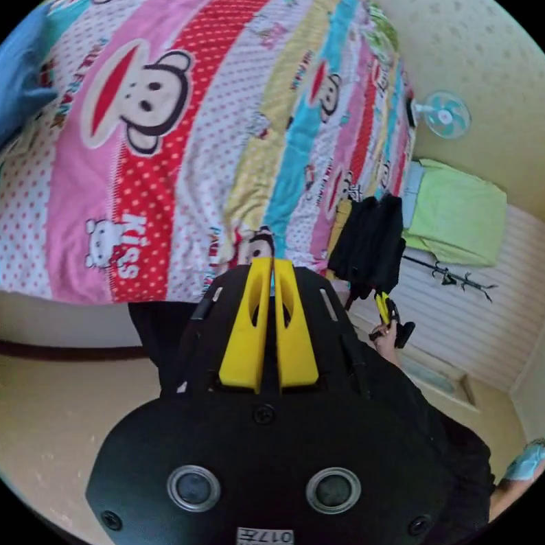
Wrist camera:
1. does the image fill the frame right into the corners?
No, the corners are cut off black by the round fisheye view.
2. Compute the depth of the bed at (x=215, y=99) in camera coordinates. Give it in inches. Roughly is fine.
10 inches
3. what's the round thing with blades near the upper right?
a small fan
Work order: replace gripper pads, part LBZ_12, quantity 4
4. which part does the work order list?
The work order lists part LBZ_12.
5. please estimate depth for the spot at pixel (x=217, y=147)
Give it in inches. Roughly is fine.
11 inches
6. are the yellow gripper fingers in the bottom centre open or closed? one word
Closed
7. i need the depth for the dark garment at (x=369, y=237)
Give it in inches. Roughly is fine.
24 inches
